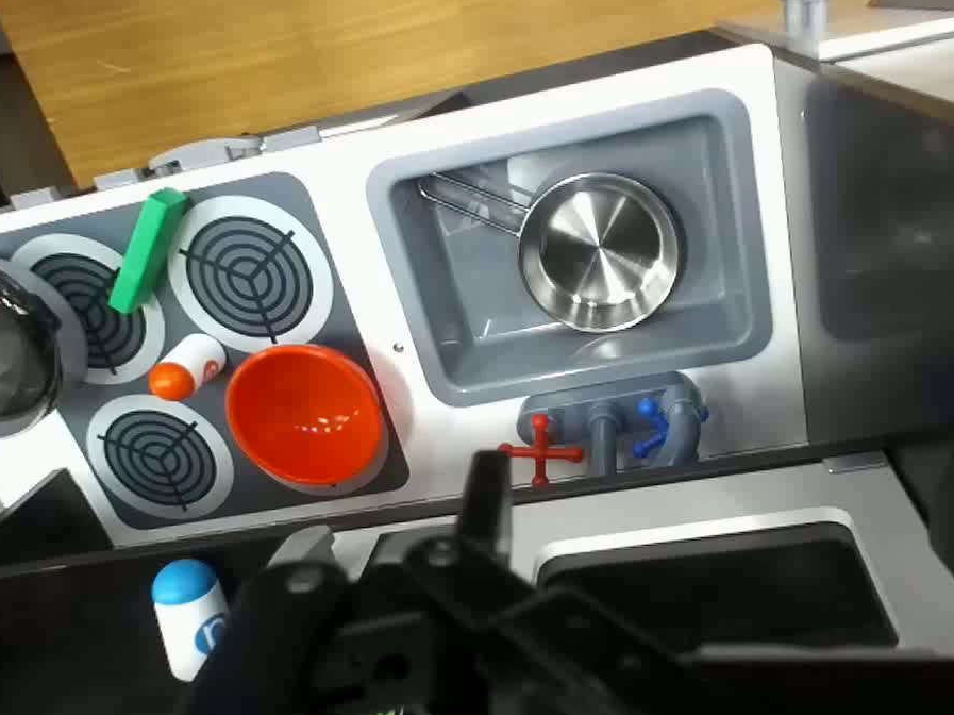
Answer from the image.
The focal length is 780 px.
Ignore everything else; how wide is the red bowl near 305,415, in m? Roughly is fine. 0.11 metres
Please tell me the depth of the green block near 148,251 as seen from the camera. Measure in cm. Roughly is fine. 52 centimetres
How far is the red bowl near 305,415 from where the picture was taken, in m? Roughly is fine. 0.58 metres
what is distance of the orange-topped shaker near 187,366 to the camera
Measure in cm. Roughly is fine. 54 centimetres
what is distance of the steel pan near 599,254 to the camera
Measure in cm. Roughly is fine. 58 centimetres
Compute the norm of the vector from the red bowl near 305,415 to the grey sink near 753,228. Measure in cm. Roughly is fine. 35 centimetres
